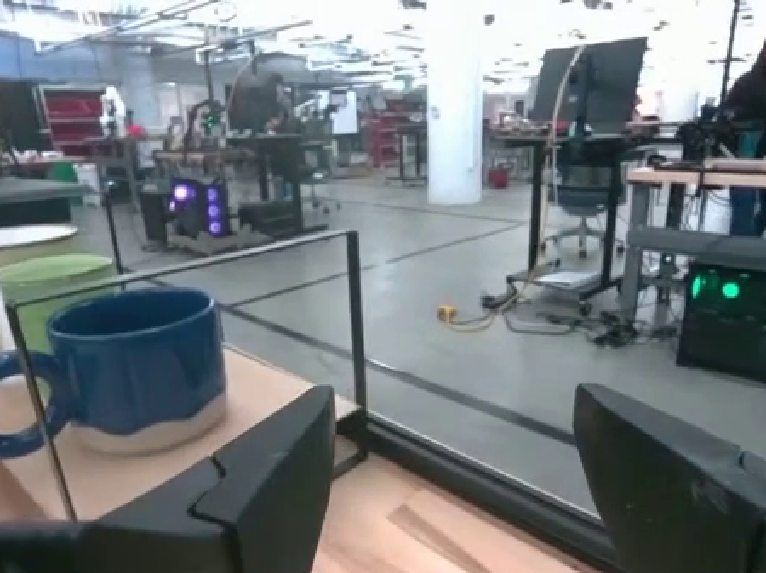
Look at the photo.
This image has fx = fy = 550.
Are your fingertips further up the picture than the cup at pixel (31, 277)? no
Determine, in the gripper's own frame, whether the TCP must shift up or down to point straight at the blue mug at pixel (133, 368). down
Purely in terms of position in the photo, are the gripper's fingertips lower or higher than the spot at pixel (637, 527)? higher
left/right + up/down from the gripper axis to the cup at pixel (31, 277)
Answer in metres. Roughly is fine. left: 0.28 m, then down: 0.06 m
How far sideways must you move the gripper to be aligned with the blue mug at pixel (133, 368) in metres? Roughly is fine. left: 0.18 m
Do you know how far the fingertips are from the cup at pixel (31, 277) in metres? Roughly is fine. 0.40 m
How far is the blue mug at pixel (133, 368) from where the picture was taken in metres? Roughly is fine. 0.34 m
